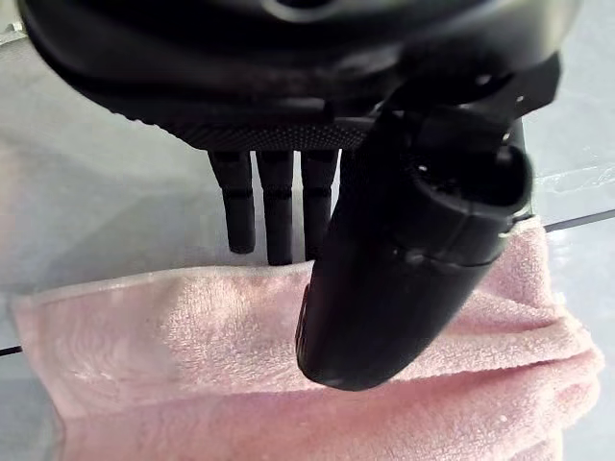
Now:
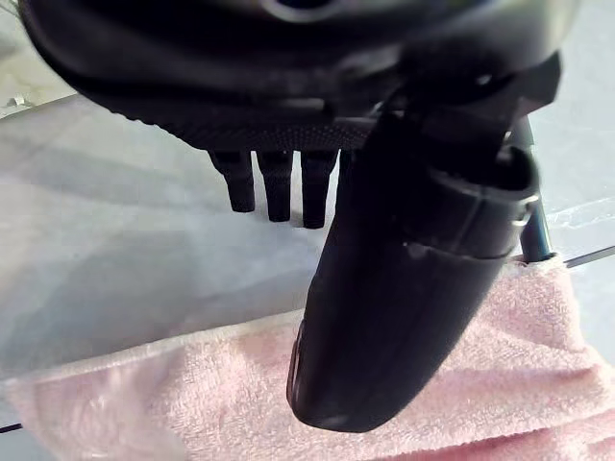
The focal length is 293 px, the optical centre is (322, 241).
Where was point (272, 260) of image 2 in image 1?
hidden
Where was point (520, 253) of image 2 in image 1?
hidden
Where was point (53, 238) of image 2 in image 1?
[44, 171]
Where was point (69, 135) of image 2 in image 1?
hidden
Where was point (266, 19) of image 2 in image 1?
on the gripper
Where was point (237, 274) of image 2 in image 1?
hidden
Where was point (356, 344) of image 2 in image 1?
on the gripper
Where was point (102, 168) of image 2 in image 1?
hidden
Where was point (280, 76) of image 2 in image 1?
on the gripper
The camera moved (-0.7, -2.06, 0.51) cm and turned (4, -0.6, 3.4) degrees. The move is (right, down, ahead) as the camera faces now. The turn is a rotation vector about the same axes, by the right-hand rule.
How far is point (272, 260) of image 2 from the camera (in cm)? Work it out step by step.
Match in image 1: hidden, so can't triangulate
Estimated depth ≈ 20.6 cm
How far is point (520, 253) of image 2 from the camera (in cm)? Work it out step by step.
Match in image 1: hidden, so can't triangulate
Estimated depth ≈ 16.1 cm
